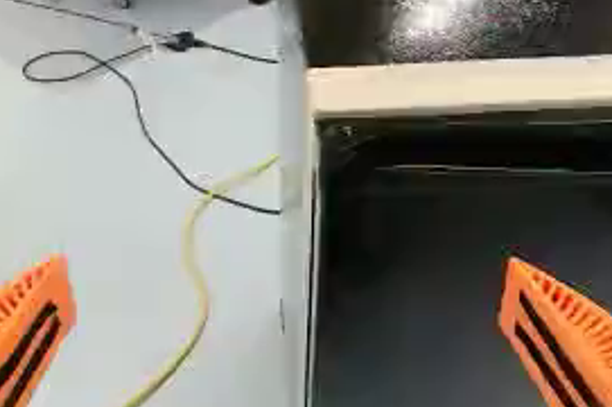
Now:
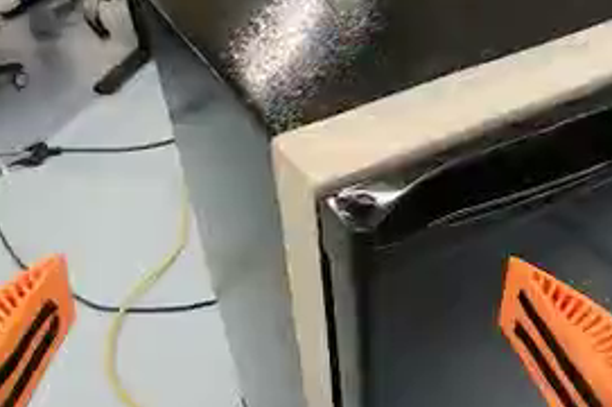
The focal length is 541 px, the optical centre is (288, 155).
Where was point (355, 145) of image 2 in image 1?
[367, 91]
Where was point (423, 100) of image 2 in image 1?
[446, 73]
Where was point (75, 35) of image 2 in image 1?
out of view
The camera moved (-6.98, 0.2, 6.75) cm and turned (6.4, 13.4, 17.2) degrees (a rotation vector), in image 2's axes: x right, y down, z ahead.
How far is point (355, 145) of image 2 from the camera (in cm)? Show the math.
Same point in image 1: (367, 91)
Lens distortion: small
With the camera's turn undone = (367, 91) rotated by (-6.4, -13.4, -17.2) degrees = (228, 150)
Parallax in x = 228 - 355 = -127 px
Pixels from centre = 228 - 288 = -60 px
Depth = (focal length * move right - pixels from centre * move ahead) / parallax = (541 * (-6.98) - (-60) * 6.75) / (-127) = (-3776.18 - (-405)) / (-127) = -3371.18 / (-127) = 26.5 cm
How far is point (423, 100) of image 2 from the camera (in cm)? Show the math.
Same point in image 1: (446, 73)
Lens distortion: small
With the camera's turn undone = (446, 73) rotated by (-6.4, -13.4, -17.2) degrees = (295, 113)
Parallax in x = 295 - 423 = -128 px
Pixels from centre = 295 - 288 = 7 px
Depth = (focal length * move right - pixels from centre * move ahead) / parallax = (541 * (-6.98) - 7 * 6.75) / (-128) = (-3776.18 - 47.25) / (-128) = -3823.43 / (-128) = 29.9 cm
